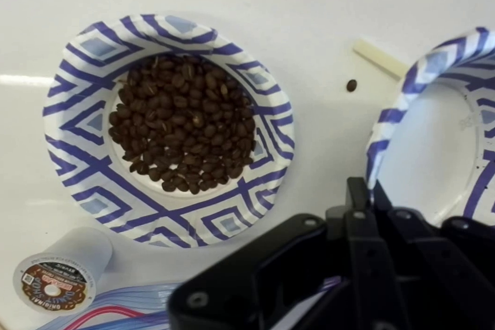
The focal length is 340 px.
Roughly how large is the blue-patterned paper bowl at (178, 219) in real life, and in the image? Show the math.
Actual span: about 14.4 cm
Edges: (130, 238), (205, 27)
Span in pixels = sqrt((205 - 130)^2 + (238 - 27)^2) = 224 px
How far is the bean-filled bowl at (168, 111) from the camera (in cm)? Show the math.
Actual span: about 14.5 cm
Edges: (129, 237), (205, 26)
Span in pixels = sqrt((205 - 129)^2 + (237 - 26)^2) = 224 px
Distance from the camera = focal length * actual span / span in pixels = 340 * 14.5 / 224 = 22.0 cm
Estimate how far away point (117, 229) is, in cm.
22.6
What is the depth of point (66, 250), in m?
0.23
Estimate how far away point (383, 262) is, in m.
0.09
